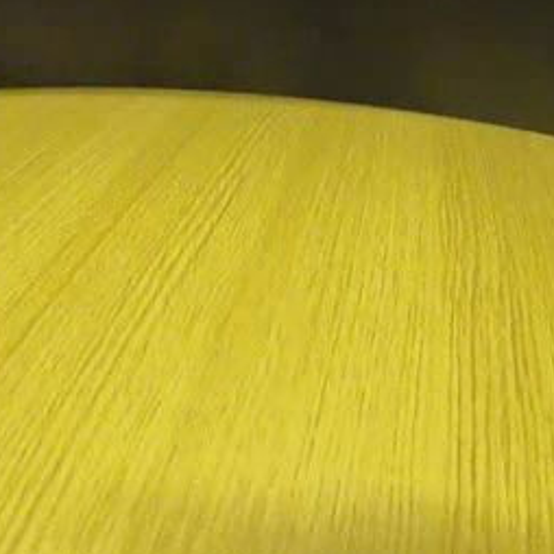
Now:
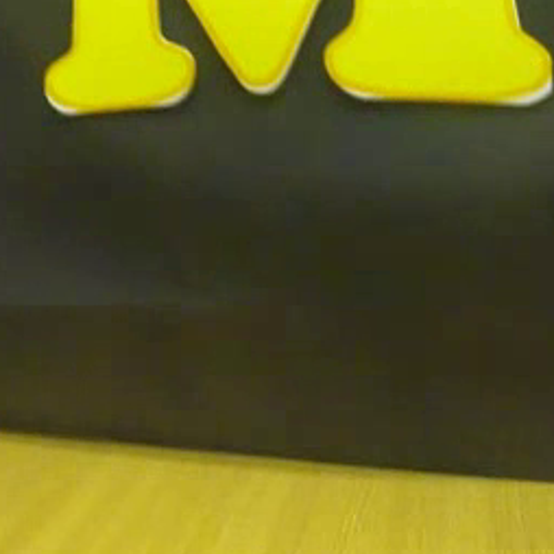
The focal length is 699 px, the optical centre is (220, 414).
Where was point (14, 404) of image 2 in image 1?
out of view
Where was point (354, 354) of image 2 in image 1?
out of view
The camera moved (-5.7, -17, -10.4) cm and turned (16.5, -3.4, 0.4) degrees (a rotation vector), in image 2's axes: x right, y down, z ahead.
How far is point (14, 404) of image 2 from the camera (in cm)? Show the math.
Same point in image 1: out of view, so can't triangulate
Depth ~ 68.2 cm
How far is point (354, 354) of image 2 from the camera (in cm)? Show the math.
Same point in image 1: out of view, so can't triangulate
Depth ~ 55.0 cm
